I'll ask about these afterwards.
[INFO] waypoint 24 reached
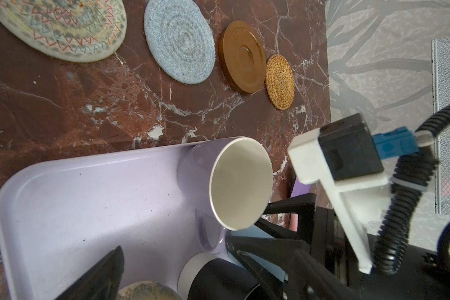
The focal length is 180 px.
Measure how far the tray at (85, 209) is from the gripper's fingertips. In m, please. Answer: 0.14 m.
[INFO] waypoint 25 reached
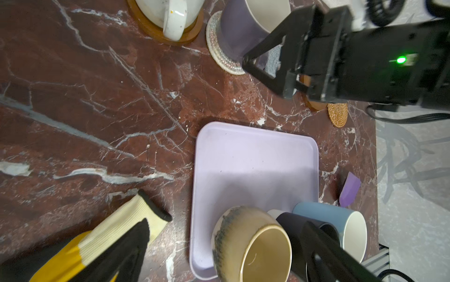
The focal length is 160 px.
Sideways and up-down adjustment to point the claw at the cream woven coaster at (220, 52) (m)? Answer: 0.00 m to the left, 0.09 m up.
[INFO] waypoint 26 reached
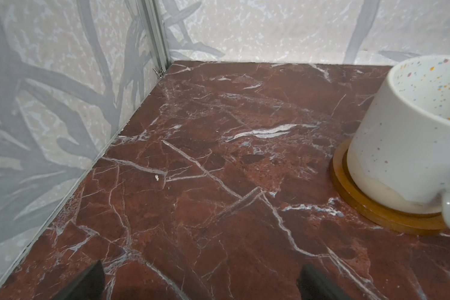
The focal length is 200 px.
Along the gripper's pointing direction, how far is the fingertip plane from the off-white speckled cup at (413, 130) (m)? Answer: 0.06 m.
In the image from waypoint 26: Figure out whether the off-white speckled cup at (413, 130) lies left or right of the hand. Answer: Right.
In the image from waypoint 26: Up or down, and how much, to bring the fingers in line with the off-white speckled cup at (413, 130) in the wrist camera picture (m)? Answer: 0.04 m up.
